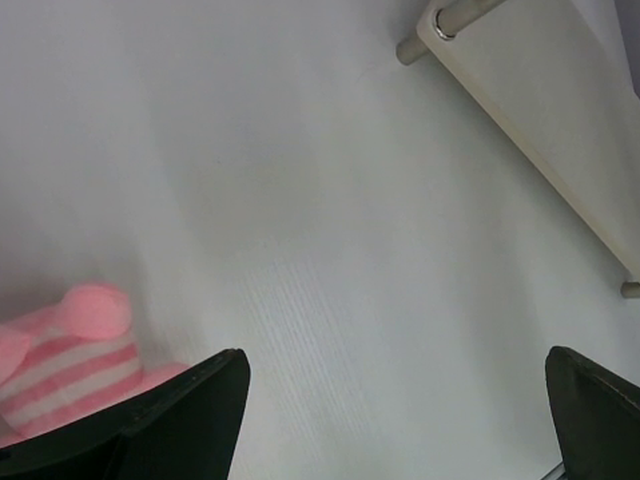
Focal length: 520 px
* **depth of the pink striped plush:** 30.6 cm
